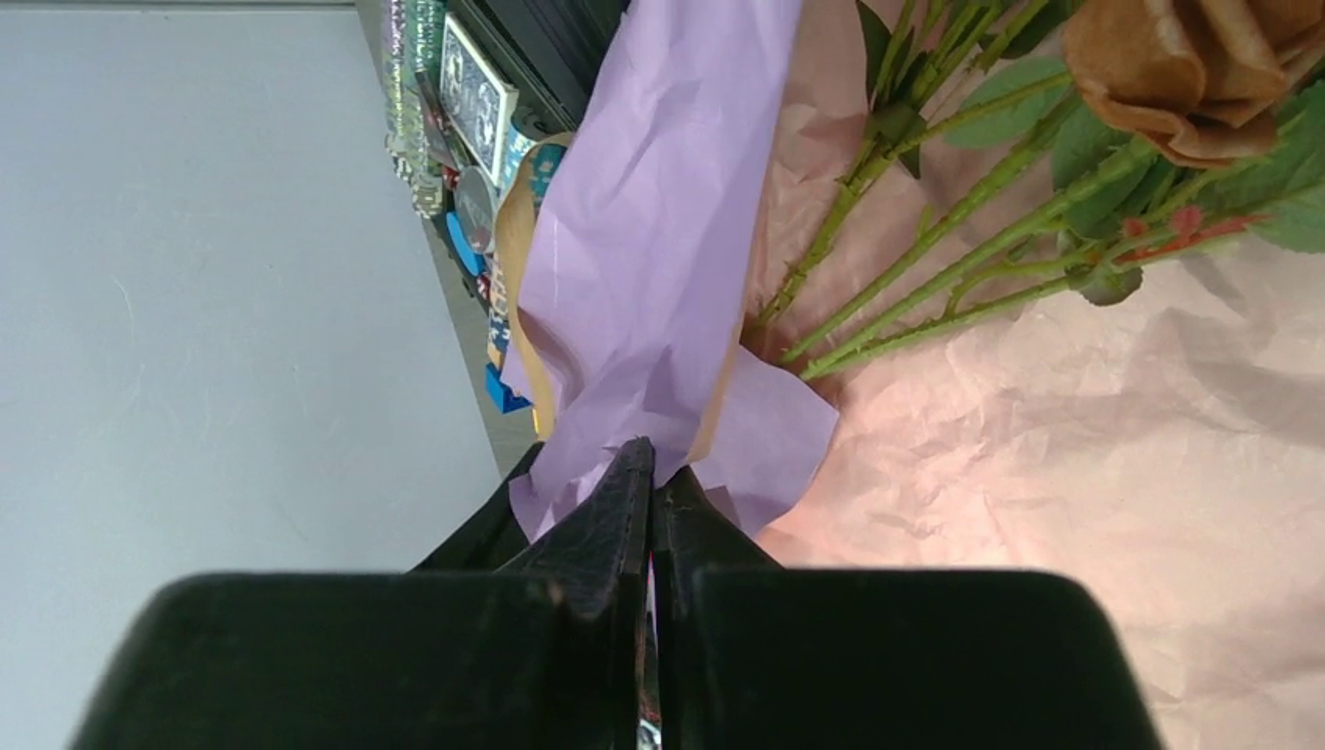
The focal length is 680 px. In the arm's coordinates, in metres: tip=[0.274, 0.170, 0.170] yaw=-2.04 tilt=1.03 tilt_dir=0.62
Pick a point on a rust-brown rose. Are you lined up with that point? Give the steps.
Rust-brown rose: at (1185, 66)
Spot straight below the gripper: (1030, 316)
Error right in the picture ≈ 0.051 m
Error up in the picture ≈ 0.079 m
Picture right, in the arm's axes = (cos(yaw), sin(yaw)) = (cos(-2.04), sin(-2.04)) = (-0.452, -0.892)
Picture up, in the arm's axes = (-sin(yaw), cos(yaw)) = (0.892, -0.452)
Move = error right × picture right + error up × picture up = 0.051 × (-0.452, -0.892) + 0.079 × (0.892, -0.452) = (0.047, -0.081) m
New position = tip + move = (0.274, 0.170) + (0.047, -0.081) = (0.321, 0.089) m
Length of the move = √(0.047² + (-0.081)²) = 0.094 m
Lined up (within 0.02 m)? 0.094 ≥ 0.02, so no
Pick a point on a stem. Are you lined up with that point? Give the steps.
Stem: at (1124, 160)
Spot straight below the gripper: (1030, 316)
Error right in the picture ≈ 0.028 m
Error up in the picture ≈ 0.057 m
Picture right, in the arm's axes = (cos(yaw), sin(yaw)) = (cos(-2.04), sin(-2.04)) = (-0.452, -0.892)
Picture up, in the arm's axes = (-sin(yaw), cos(yaw)) = (0.892, -0.452)
Move = error right × picture right + error up × picture up = 0.028 × (-0.452, -0.892) + 0.057 × (0.892, -0.452) = (0.038, -0.051) m
New position = tip + move = (0.274, 0.170) + (0.038, -0.051) = (0.312, 0.119) m
Length of the move = √(0.038² + (-0.051)²) = 0.064 m
Lined up (within 0.02 m)? 0.064 ≥ 0.02, so no
